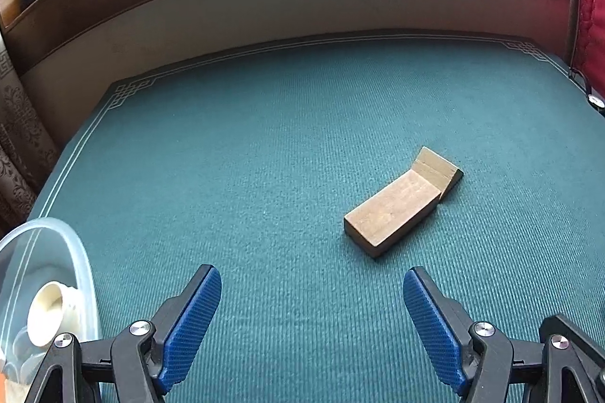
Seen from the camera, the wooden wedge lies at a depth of 183 millimeters.
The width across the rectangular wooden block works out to 30 millimeters.
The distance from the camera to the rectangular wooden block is 164 millimeters.
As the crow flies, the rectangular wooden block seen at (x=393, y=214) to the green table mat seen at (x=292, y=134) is 120 millimeters.
